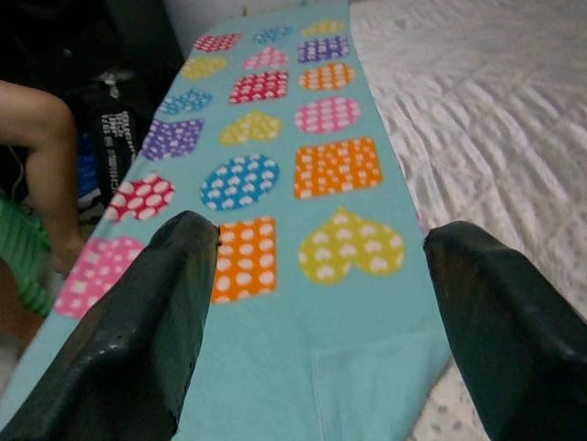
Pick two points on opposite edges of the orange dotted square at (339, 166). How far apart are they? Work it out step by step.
Actual span ~ 13.4 cm
Edges: (296, 174), (378, 160)
Span in the image = sqrt((378 - 296)**2 + (174 - 160)**2) = 83 px
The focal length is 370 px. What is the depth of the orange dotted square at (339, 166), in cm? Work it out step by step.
Distance = focal length * actual span / span in the image = 370 * 13.4 / 83 = 59.7 cm
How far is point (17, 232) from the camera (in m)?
1.048
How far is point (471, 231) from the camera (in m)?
0.089
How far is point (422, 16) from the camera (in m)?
1.042
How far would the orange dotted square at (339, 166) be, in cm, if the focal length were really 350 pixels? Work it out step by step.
Distance = focal length * actual span / span in the image = 350 * 13.4 / 83 = 56.5 cm
